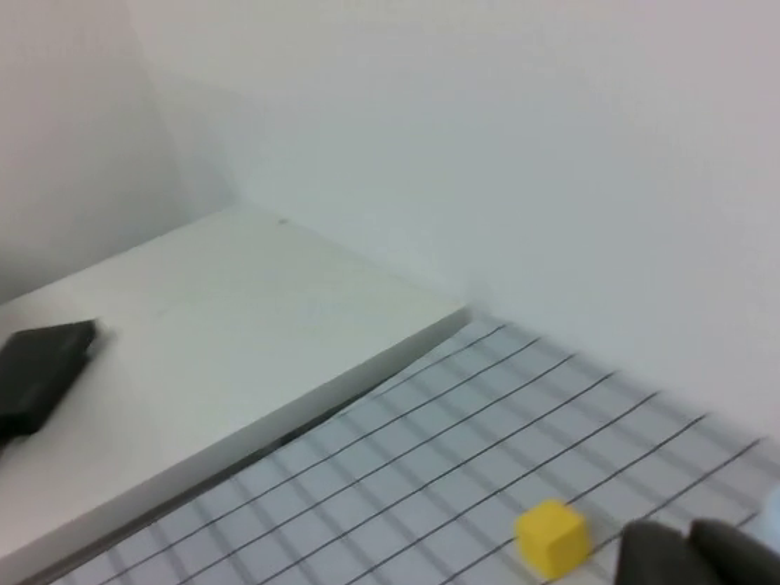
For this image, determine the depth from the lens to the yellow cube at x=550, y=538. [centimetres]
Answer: 58.8
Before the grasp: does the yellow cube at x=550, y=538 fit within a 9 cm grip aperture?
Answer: Yes
